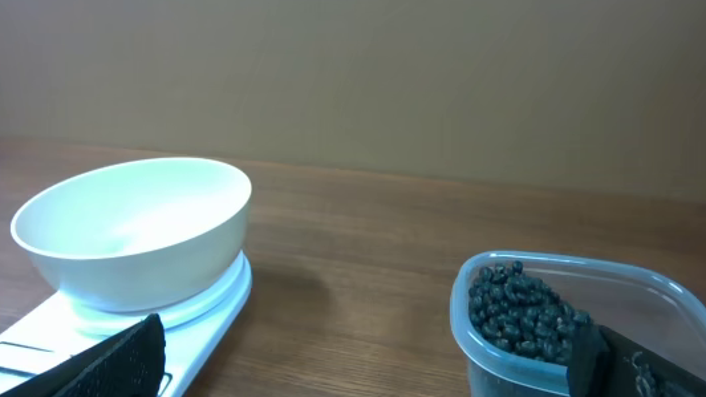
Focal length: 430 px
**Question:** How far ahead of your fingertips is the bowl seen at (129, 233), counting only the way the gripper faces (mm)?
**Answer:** 264 millimetres

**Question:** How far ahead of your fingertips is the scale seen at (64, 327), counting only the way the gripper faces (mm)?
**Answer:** 171 millimetres

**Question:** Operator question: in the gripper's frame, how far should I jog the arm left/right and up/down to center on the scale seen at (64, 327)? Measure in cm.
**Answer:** left by 23.1 centimetres / down by 15.5 centimetres

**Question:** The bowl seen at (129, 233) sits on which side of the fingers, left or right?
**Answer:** left

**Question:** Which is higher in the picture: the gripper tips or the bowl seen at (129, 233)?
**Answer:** the bowl seen at (129, 233)

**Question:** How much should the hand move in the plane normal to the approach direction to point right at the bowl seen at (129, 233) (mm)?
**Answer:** left by 225 millimetres / down by 130 millimetres

